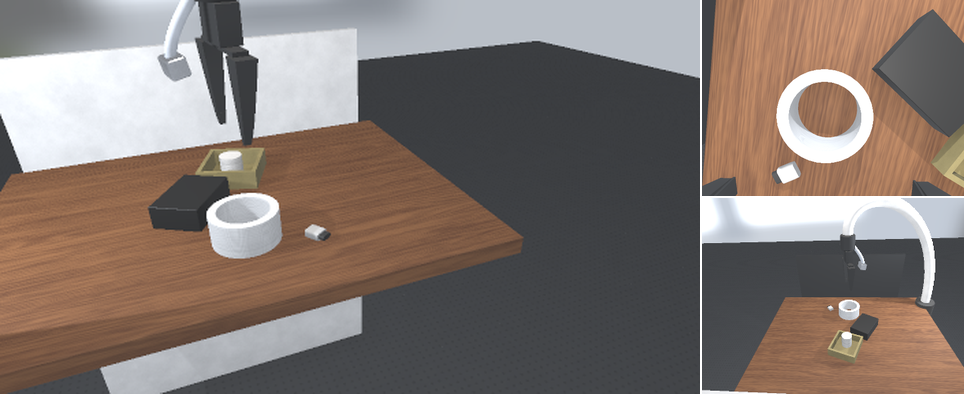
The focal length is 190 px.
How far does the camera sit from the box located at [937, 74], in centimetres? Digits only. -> 19.6
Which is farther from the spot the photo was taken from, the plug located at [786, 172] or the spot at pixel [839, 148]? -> plug located at [786, 172]
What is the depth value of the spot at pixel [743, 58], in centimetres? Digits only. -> 23.7
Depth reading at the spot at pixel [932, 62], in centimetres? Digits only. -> 19.4
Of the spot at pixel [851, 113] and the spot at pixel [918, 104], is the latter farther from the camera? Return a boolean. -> false
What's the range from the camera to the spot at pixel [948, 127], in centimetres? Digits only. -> 20.3
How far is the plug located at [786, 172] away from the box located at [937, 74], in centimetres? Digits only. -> 21.5
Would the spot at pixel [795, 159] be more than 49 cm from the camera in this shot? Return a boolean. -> false
